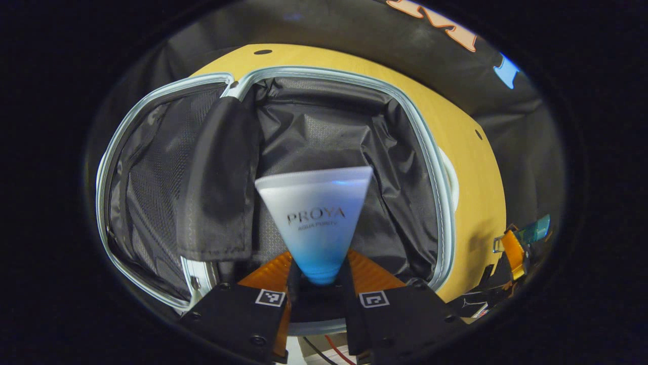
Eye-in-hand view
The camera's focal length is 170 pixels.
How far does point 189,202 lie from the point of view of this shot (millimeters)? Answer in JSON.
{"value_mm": 81}
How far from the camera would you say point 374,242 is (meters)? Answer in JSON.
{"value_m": 0.173}
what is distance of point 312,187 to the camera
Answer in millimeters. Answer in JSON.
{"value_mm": 75}
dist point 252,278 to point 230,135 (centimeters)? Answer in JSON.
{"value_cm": 13.0}
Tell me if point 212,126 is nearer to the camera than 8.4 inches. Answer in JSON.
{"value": true}
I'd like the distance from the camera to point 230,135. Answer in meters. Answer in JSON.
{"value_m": 0.120}
